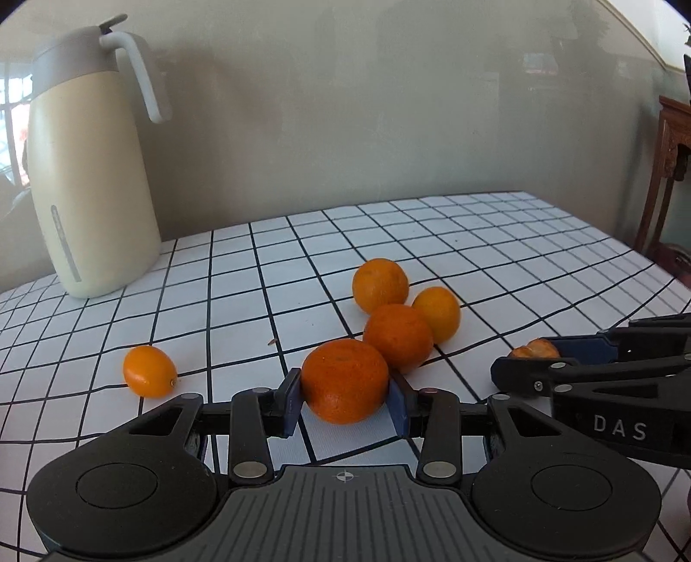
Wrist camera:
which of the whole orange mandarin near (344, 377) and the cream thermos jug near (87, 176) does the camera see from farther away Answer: The cream thermos jug
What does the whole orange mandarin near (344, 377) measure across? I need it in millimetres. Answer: 37mm
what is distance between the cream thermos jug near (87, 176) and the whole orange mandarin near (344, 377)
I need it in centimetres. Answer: 27.6cm
